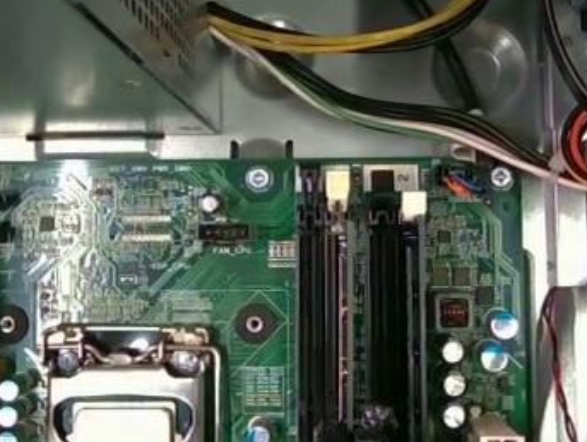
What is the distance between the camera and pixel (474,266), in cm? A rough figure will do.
20 centimeters
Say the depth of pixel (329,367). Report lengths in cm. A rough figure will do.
20 centimeters
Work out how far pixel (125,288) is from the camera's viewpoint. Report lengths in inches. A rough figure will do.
8 inches
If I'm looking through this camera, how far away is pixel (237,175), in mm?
207 millimeters
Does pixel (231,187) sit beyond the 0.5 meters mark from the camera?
nope
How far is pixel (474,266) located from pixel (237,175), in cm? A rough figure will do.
8 centimeters
